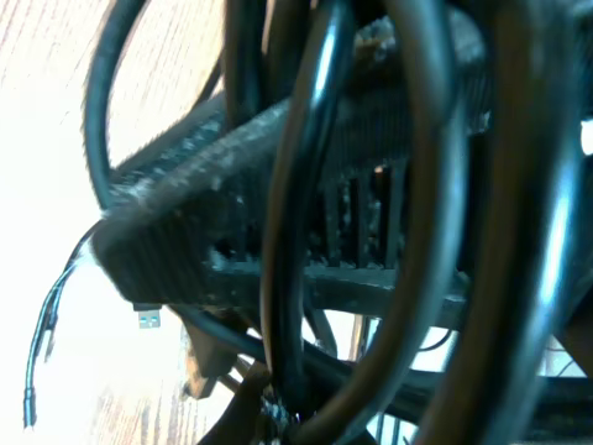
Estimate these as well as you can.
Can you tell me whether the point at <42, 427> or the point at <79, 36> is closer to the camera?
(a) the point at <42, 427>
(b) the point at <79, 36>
a
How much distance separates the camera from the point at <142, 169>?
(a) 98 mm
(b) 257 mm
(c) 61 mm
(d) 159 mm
c
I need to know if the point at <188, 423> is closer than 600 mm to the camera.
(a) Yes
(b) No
a
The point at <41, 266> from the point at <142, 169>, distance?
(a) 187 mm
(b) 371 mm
b
